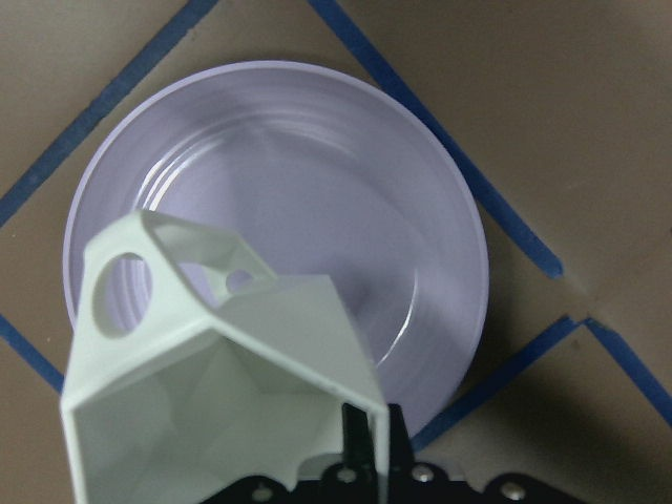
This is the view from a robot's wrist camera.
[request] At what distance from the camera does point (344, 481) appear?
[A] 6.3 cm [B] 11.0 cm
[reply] B
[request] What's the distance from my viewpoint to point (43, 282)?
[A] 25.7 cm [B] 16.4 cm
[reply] A
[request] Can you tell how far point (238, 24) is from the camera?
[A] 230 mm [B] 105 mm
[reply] A
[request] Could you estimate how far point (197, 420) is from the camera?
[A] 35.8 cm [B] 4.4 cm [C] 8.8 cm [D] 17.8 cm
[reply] D
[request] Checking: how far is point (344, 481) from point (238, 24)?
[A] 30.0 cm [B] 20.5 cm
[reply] B
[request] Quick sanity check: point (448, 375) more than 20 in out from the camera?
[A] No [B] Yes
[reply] A
